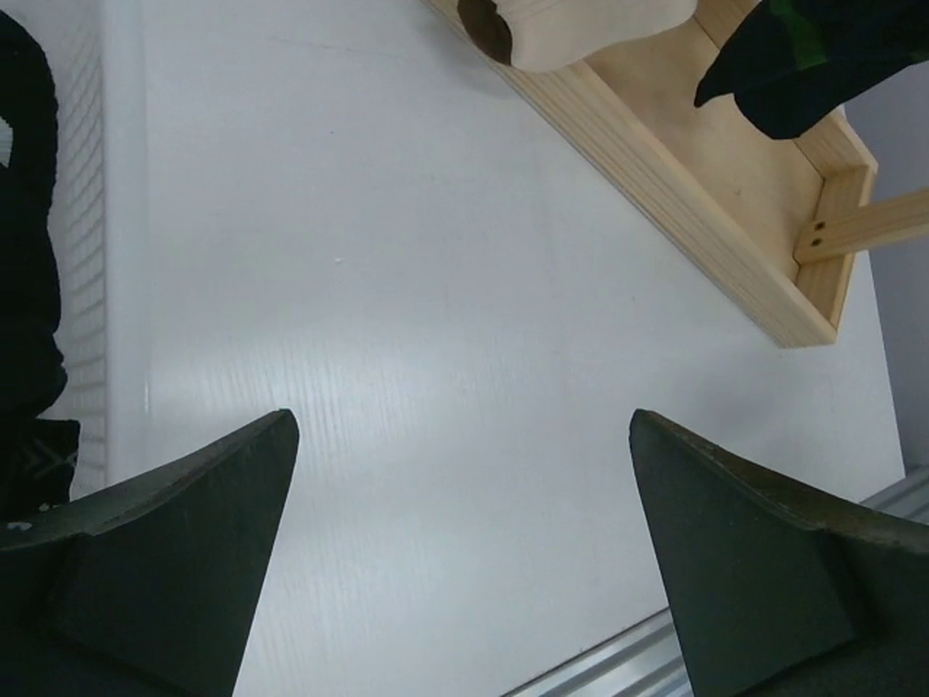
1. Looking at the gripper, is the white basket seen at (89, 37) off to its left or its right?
left
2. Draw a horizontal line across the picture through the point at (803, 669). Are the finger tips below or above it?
above
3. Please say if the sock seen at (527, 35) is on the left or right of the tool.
right
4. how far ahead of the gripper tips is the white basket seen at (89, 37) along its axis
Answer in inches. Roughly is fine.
6
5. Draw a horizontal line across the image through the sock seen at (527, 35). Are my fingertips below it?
yes
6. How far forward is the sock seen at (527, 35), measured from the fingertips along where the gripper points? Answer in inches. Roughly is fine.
11
